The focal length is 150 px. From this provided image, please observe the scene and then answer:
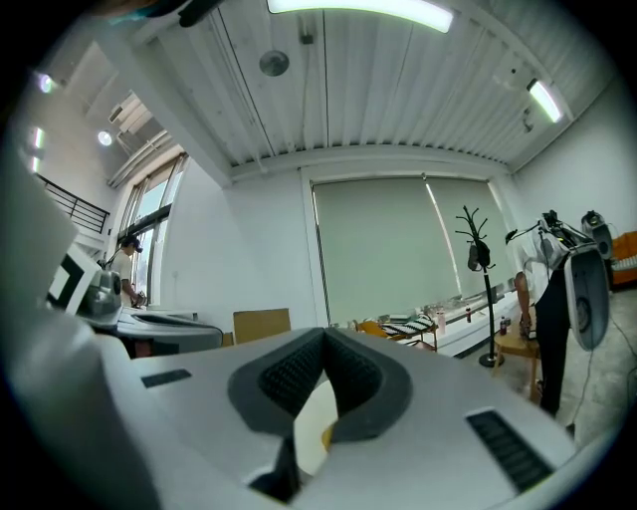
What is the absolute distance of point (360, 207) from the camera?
1765 mm

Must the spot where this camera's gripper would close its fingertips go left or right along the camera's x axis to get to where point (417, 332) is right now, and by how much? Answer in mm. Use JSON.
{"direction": "right", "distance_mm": 731}

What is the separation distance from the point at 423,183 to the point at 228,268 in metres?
2.800

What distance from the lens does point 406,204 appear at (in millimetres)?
1756

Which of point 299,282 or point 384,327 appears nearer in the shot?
point 384,327

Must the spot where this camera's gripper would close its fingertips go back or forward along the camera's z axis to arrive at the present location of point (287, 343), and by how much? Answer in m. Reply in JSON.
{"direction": "back", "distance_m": 0.031}

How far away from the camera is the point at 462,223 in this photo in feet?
5.489

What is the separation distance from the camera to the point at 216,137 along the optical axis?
1208 mm

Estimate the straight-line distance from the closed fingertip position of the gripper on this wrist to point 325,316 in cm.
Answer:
136.7

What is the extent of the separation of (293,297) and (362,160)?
186.1 cm

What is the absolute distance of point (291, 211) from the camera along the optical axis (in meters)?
1.615

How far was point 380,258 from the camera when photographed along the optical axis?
1629mm

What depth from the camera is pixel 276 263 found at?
1490 mm

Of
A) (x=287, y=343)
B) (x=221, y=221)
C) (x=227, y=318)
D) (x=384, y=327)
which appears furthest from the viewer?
(x=221, y=221)

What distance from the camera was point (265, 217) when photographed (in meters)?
1.608

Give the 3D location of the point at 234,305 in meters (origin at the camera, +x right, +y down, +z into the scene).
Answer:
(-0.958, 0.527, 1.400)

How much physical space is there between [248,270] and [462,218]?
291.4 cm

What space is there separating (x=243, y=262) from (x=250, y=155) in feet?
4.475

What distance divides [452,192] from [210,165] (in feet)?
10.907

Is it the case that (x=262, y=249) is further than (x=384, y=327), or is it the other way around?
(x=262, y=249)

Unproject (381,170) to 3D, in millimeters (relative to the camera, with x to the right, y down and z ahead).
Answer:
(746, -1112, 1730)

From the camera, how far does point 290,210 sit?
1.617 m

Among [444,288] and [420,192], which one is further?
[420,192]

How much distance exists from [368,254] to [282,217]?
1.057m

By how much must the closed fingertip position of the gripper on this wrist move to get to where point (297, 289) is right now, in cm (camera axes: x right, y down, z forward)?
(-26.4, 27.8, 132.3)

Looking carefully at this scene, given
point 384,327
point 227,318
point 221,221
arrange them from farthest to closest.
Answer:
point 221,221
point 227,318
point 384,327

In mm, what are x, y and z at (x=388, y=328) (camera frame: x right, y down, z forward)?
(525, 595, 1101)
